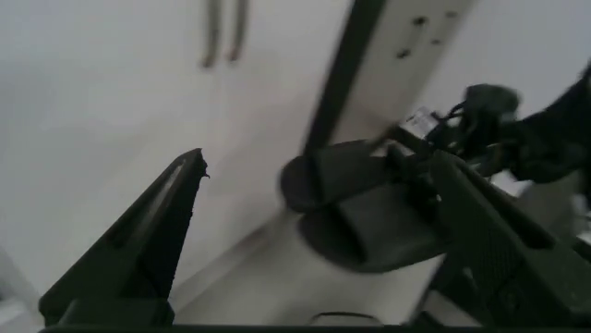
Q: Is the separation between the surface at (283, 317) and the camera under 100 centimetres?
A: Yes
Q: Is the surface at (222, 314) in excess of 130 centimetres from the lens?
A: No
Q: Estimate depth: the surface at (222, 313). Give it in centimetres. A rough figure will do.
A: It's about 66 centimetres away.
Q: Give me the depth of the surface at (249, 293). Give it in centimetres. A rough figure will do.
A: The surface at (249, 293) sits about 71 centimetres away.
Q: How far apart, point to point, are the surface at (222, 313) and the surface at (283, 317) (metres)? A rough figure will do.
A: About 0.14 metres apart.
